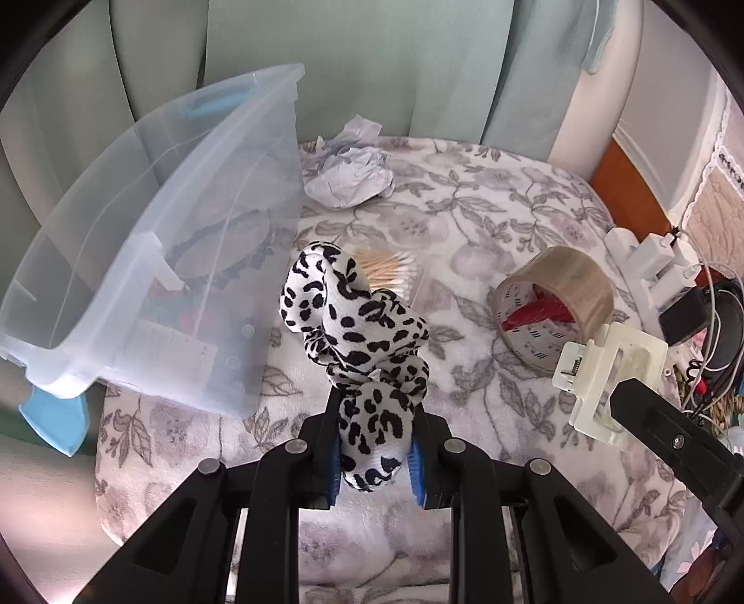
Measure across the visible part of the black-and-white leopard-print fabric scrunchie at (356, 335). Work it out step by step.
Physical size ≈ 4.2 cm
Opposite edges: (326, 373), (428, 333)
Size in pixels = √((428 - 326)² + (373 - 333)²) = 110 px
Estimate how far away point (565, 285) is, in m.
0.143
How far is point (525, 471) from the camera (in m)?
0.063
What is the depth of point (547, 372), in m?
0.197
